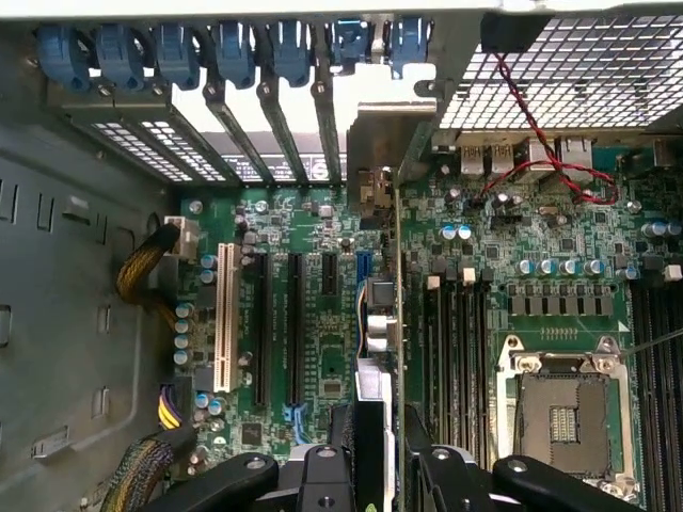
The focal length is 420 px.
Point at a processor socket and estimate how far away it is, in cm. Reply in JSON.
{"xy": [560, 410], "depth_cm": 24.3}
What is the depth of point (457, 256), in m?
0.257
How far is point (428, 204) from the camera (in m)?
0.261
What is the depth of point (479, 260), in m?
0.256
